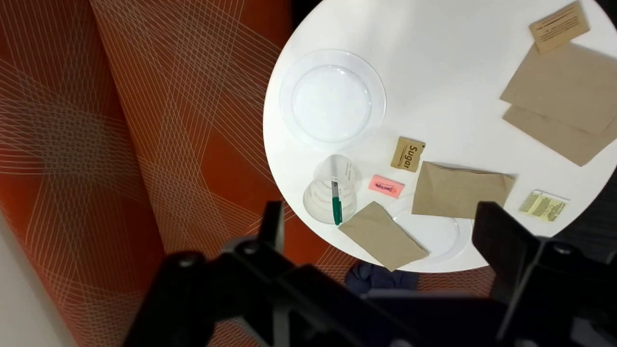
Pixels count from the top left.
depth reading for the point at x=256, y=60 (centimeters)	92.4
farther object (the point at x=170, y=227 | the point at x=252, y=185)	point at x=170, y=227
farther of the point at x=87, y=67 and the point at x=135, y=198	point at x=135, y=198
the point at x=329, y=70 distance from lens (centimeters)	59.6
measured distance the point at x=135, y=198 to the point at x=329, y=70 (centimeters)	92.4
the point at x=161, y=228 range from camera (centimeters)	132.7
